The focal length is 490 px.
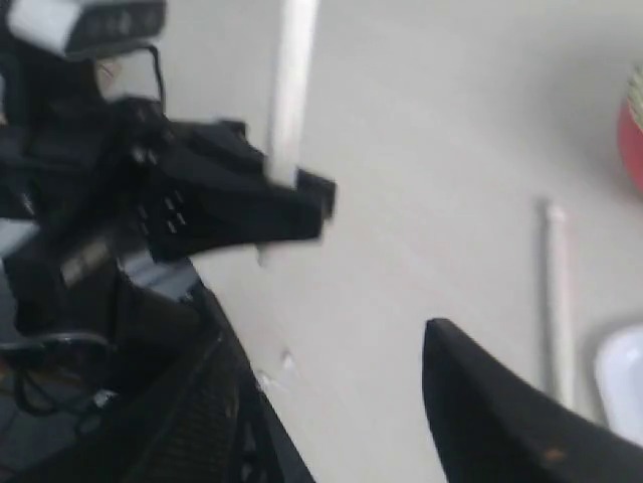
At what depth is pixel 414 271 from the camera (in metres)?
0.439

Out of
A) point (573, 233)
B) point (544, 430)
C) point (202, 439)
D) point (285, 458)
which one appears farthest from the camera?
point (285, 458)

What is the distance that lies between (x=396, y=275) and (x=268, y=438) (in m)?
0.190

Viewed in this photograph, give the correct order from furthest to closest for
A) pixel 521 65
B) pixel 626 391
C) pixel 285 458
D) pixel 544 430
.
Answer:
pixel 521 65
pixel 285 458
pixel 626 391
pixel 544 430

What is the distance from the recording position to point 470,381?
0.287 ft

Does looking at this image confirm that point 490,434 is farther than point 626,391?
No

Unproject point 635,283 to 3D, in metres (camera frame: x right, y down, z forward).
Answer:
(0.217, 0.043, 0.344)

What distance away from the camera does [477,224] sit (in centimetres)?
42.8

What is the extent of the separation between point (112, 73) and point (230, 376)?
1093mm

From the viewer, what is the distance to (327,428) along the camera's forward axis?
41.2cm

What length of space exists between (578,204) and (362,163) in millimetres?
219

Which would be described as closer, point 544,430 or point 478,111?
point 544,430

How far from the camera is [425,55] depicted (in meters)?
0.566

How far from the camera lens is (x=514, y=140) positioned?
1.477ft

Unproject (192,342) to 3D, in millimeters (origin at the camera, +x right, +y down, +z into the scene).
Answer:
(-128, 121, 496)

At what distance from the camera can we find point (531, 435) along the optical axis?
70 mm

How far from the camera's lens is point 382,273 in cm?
45.5

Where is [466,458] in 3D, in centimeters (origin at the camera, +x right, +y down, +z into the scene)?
(2.6, 4.3, 9.0)

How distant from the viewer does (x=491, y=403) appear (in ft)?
0.264

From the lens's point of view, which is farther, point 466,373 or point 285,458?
point 285,458

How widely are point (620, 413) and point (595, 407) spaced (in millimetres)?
16

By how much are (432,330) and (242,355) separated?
409 mm

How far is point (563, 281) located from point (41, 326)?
0.389 meters
